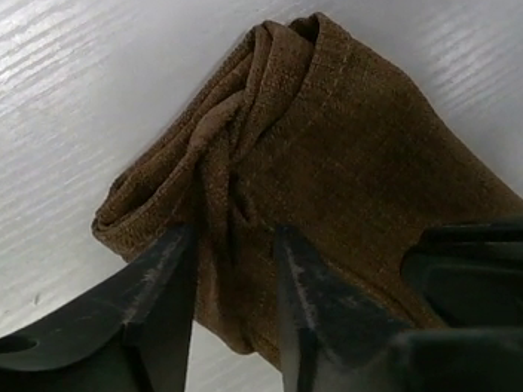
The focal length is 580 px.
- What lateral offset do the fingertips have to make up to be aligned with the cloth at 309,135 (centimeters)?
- Probably 2.1 centimeters right.
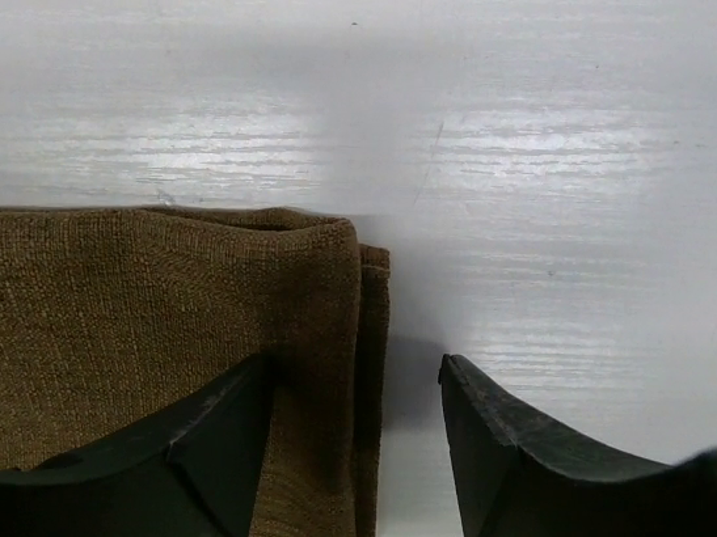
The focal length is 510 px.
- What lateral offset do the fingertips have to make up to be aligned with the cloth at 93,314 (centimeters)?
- Probably 6.8 centimeters left.
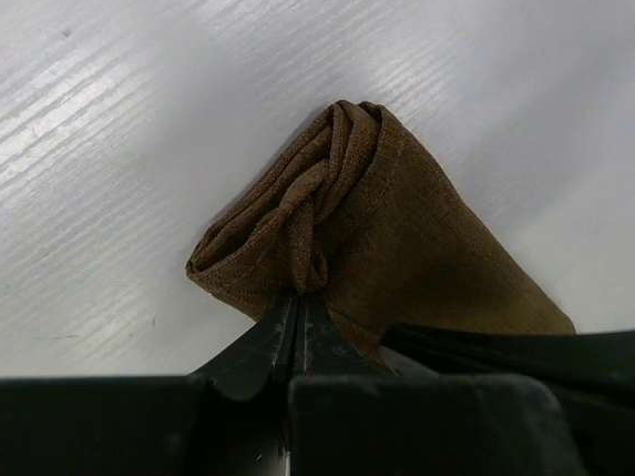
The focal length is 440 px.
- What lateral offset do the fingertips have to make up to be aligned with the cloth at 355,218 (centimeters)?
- Probably 1.8 centimeters right.
